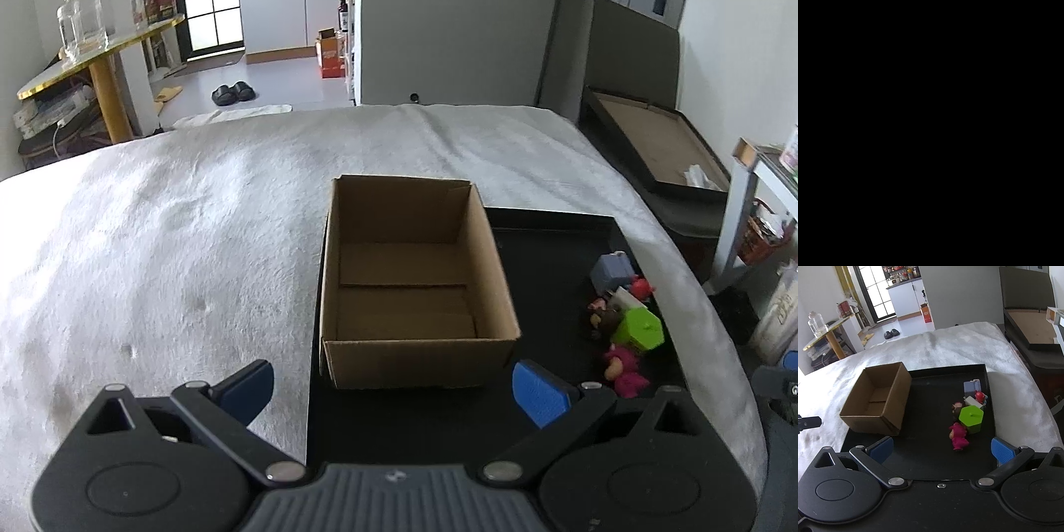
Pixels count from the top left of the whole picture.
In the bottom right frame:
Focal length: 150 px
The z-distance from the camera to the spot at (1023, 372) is 40.2 cm.
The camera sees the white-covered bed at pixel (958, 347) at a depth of 59.5 cm.
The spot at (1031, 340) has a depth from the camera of 49.6 cm.
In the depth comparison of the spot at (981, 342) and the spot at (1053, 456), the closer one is the spot at (1053, 456).
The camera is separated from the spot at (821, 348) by 137.4 cm.
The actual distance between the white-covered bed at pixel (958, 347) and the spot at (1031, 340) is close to 31.8 cm.
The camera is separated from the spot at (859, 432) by 39.3 cm.
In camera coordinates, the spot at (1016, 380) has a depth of 39.3 cm.
